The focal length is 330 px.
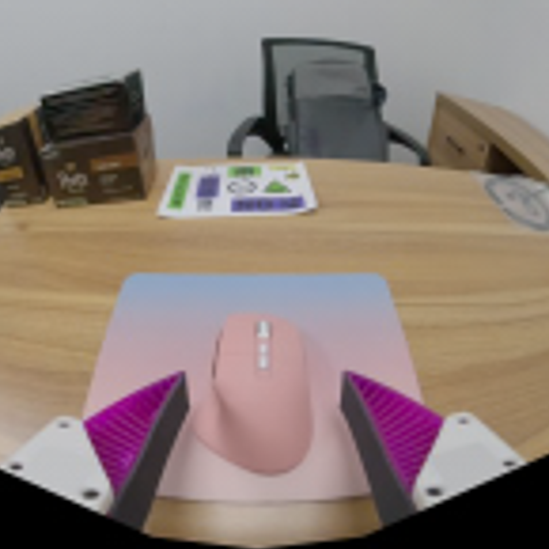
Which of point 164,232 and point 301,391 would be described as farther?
point 164,232

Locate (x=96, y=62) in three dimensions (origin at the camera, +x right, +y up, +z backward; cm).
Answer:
(-88.2, 104.4, -121.8)

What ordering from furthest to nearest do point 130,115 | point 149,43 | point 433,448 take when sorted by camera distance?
1. point 149,43
2. point 130,115
3. point 433,448

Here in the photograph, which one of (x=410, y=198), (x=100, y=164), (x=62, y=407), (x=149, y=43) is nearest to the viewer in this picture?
(x=62, y=407)

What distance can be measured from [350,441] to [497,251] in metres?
0.320

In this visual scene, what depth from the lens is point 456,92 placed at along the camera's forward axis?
1.385 metres

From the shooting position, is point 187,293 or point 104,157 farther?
point 104,157

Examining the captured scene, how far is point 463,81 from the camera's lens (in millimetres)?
1331

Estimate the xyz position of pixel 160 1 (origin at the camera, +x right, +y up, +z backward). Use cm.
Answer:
(-50.7, 123.8, -105.5)

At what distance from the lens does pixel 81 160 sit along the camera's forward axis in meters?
0.367

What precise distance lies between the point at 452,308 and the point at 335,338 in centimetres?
13.2

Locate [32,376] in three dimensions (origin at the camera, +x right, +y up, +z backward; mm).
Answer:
(-212, -96, -224)

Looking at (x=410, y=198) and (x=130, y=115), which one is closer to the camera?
(x=130, y=115)

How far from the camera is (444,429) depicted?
95 mm

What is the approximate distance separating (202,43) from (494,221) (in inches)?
56.66

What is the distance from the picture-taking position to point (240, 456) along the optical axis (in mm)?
189

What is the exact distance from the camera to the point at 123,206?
0.414 meters

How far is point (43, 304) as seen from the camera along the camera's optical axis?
0.931 ft

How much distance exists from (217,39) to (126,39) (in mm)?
453

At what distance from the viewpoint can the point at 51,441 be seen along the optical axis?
0.260 feet

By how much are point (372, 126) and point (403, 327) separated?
886 millimetres

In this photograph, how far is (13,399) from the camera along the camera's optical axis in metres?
0.203

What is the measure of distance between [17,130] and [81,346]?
34.1 centimetres
